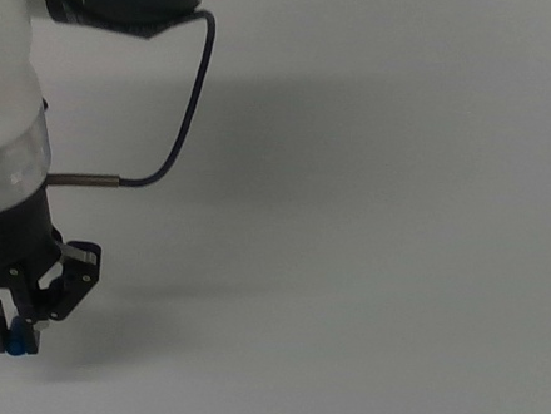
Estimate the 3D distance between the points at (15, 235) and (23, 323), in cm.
11.4
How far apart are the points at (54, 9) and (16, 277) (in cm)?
17.9
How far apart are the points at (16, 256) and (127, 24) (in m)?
0.157
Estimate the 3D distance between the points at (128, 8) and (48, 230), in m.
0.157
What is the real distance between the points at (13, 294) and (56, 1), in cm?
20.5
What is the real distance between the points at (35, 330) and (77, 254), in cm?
8.2
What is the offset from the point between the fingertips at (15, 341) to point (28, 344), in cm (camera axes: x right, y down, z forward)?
1.3, 0.1, -1.6
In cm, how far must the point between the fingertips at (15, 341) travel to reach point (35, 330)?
3.1
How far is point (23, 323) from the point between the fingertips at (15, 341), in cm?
4.4
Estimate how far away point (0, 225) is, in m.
0.652
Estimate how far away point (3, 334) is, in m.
0.792
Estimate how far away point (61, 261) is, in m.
0.726
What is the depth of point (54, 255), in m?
0.712
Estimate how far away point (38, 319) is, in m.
0.763
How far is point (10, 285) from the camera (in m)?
0.721
